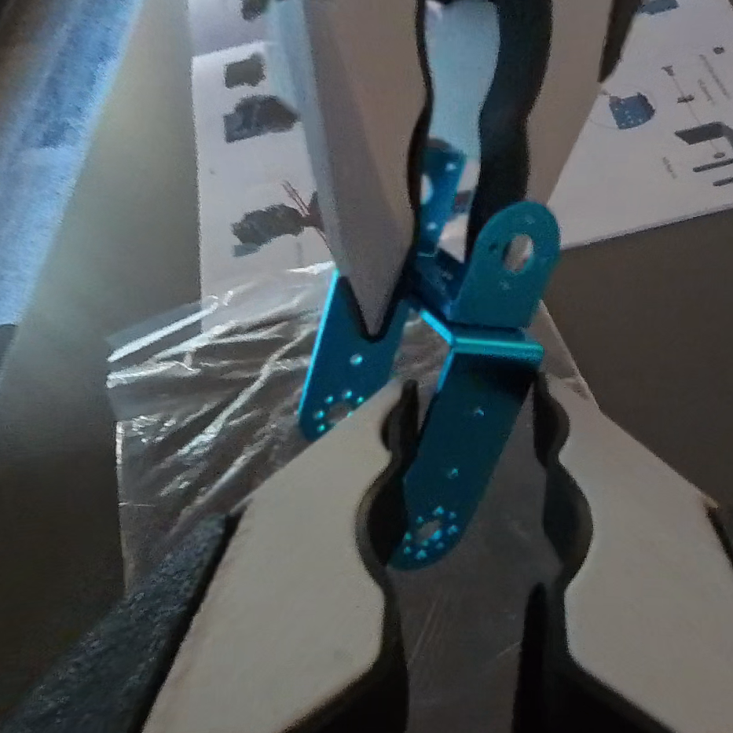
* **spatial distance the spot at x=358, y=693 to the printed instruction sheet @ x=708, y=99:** 32.8 cm.
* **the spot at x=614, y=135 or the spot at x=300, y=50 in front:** The spot at x=300, y=50.
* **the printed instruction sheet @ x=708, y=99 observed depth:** 29.7 cm.
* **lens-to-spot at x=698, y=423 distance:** 20.5 cm.
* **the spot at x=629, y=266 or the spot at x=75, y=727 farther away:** The spot at x=629, y=266.
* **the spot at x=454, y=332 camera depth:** 13.1 cm.
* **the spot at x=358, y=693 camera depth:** 6.6 cm.
